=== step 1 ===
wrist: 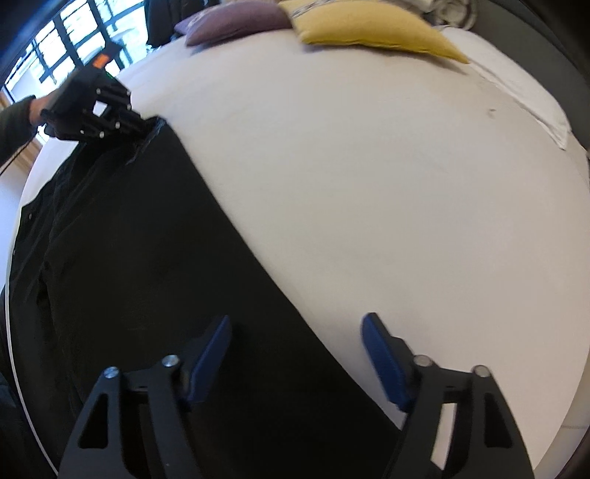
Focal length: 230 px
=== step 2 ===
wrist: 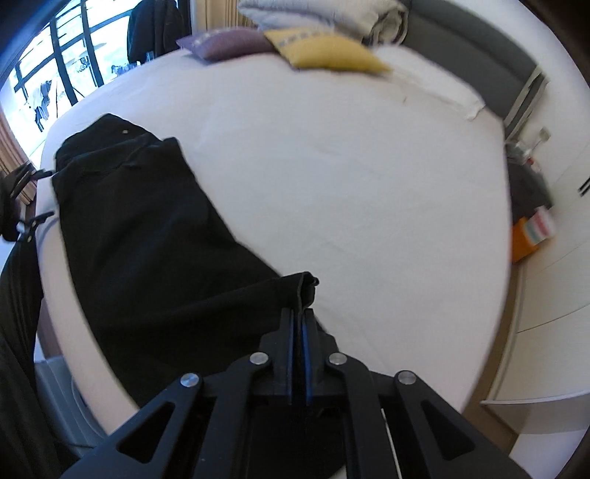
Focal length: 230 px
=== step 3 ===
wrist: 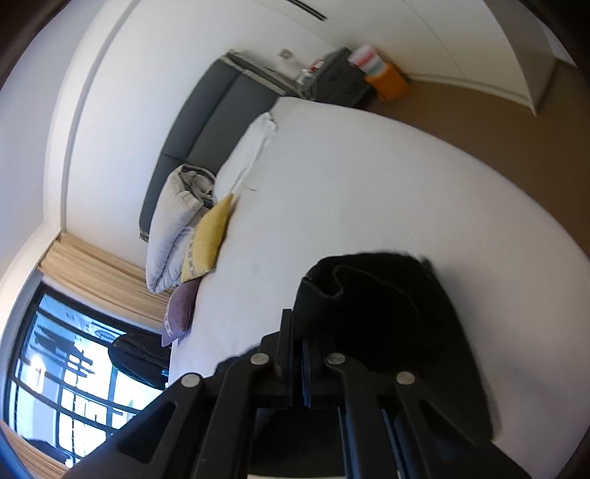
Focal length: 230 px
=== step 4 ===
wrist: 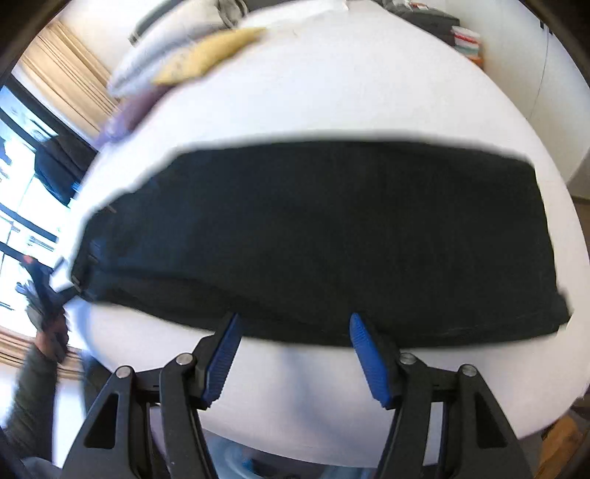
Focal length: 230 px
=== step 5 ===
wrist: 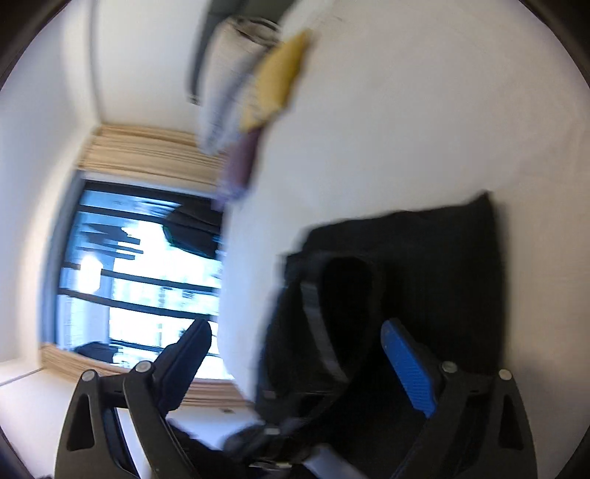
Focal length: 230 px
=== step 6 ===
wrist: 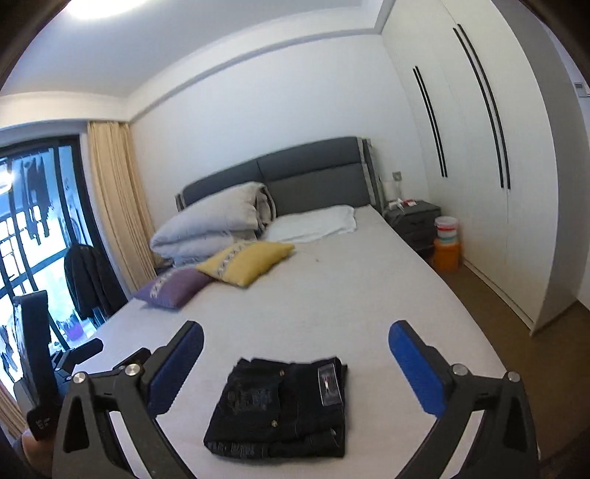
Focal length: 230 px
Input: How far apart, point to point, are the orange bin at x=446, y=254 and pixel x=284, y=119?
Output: 1.951 m
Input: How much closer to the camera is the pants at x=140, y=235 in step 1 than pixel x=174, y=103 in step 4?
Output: 0.398 m
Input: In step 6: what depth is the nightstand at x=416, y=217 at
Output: 1.753 m
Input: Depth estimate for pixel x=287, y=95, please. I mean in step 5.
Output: 0.635 m
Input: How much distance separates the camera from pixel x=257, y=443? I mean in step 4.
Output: 0.149 m
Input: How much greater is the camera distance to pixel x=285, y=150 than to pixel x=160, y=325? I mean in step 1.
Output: 0.078 m
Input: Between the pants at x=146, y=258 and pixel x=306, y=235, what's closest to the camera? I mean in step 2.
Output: the pants at x=146, y=258
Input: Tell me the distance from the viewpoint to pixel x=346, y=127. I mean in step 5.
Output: 0.317 m
